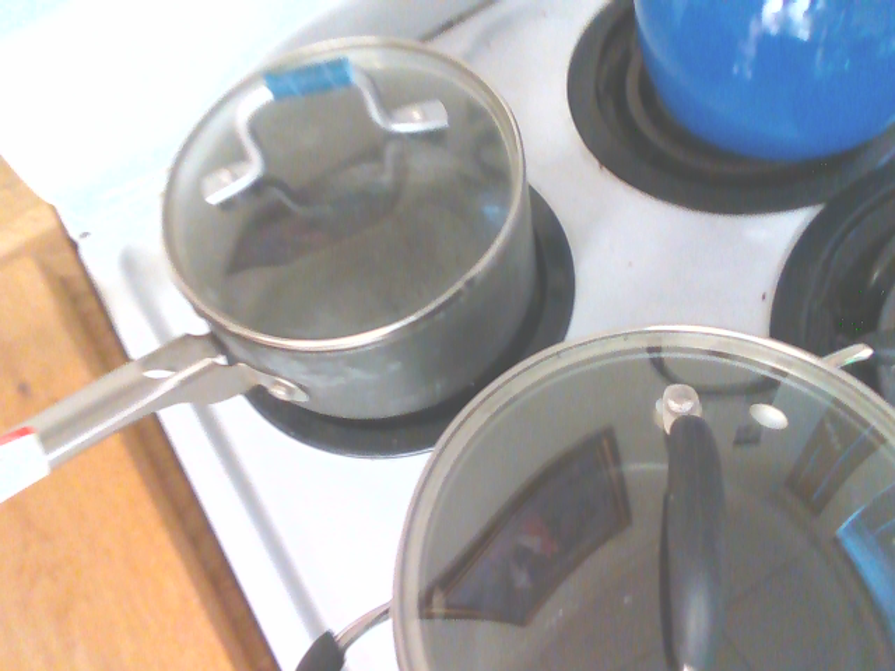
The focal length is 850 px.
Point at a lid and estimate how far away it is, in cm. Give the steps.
Location: (340, 195)
Endpoints: (184, 287), (498, 99)
Span in the image = √((498 - 184)² + (287 - 99)²) = 366 px
Real span ≈ 15.3 cm
Depth = focal length × real span / span in the image = 850 × 15.3 / 366 = 35.5 cm
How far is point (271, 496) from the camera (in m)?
0.40
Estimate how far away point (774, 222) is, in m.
0.43
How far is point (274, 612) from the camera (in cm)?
37.8
